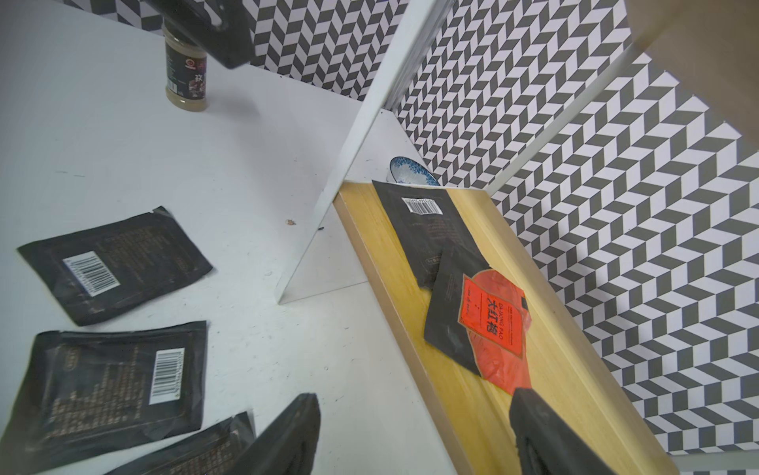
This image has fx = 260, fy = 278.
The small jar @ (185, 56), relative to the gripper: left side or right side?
left

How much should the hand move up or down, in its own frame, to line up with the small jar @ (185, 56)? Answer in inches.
up by 5.3 in

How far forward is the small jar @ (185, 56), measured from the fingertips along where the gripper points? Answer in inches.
approximately 11.6 in

